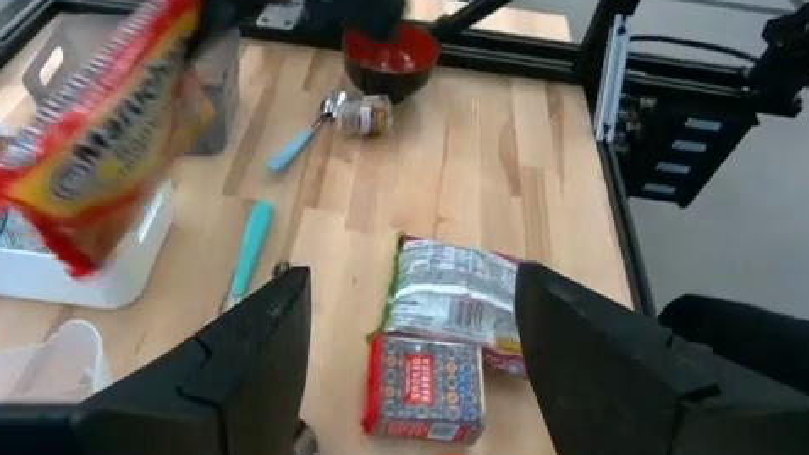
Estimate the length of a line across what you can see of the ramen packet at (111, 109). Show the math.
True size ≈ 6.4 cm
Opposite edges: (71, 77), (174, 160)
Size in pixels = √((174 - 71)² + (160 - 77)²) = 132 px
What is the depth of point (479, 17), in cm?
69.7
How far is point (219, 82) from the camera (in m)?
0.60
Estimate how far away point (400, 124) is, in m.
0.65
